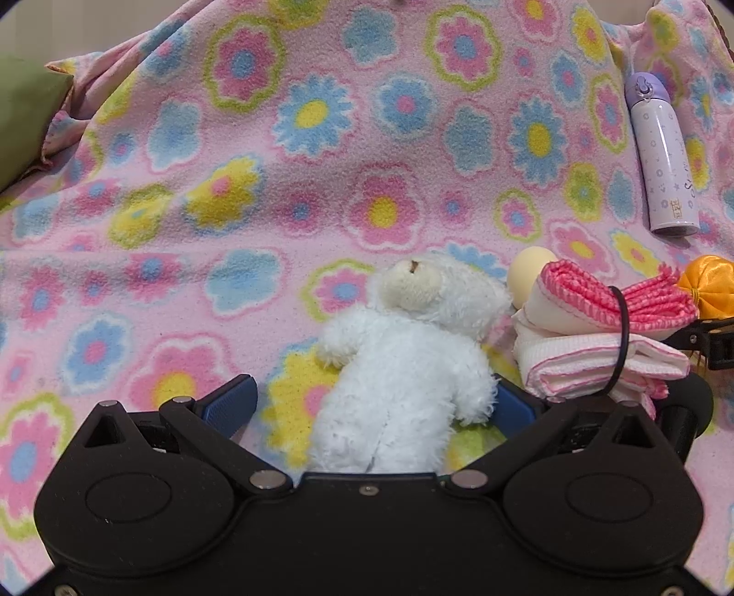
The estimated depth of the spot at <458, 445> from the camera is 11.9 centimetres.
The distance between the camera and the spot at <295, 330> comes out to 16.6 centimetres.
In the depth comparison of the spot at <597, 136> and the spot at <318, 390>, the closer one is the spot at <318, 390>.
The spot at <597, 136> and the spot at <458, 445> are 30.6 centimetres apart.
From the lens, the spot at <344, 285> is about 19.3 centimetres away.
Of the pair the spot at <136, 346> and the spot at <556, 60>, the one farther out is the spot at <556, 60>.
